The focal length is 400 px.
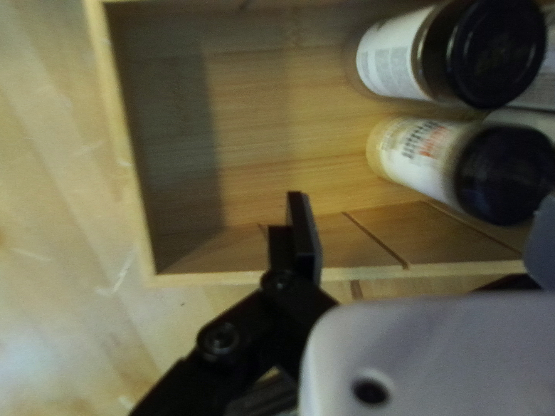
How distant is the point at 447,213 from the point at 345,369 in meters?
0.221

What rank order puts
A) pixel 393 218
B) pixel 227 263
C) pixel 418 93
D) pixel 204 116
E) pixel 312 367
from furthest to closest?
pixel 393 218
pixel 204 116
pixel 227 263
pixel 418 93
pixel 312 367

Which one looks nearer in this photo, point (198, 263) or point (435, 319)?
point (435, 319)

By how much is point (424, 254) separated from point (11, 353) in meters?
0.281

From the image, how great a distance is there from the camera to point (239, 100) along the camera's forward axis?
0.247m

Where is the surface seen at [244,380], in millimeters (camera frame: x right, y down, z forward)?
(-9, 45, 107)

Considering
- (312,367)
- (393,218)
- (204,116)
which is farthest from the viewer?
(393,218)

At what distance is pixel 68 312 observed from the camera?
0.276 metres

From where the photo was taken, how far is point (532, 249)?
16.1 cm

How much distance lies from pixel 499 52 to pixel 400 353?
5.25 inches

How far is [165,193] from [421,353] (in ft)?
0.672

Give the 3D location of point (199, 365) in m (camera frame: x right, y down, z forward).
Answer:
(-0.019, 0.039, 0.099)

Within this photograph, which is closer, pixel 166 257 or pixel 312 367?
pixel 312 367

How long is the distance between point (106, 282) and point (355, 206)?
0.595 feet

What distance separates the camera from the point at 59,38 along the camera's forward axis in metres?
0.221

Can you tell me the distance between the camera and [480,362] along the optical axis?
0.248 feet

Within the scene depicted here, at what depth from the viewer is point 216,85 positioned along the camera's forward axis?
0.790ft

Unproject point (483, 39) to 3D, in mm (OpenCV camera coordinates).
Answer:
(78, -64, 157)

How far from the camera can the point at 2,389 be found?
283 millimetres

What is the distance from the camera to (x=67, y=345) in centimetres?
28.4

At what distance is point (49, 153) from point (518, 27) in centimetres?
24.7

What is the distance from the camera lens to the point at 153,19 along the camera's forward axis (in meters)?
0.221

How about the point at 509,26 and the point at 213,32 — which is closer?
the point at 509,26
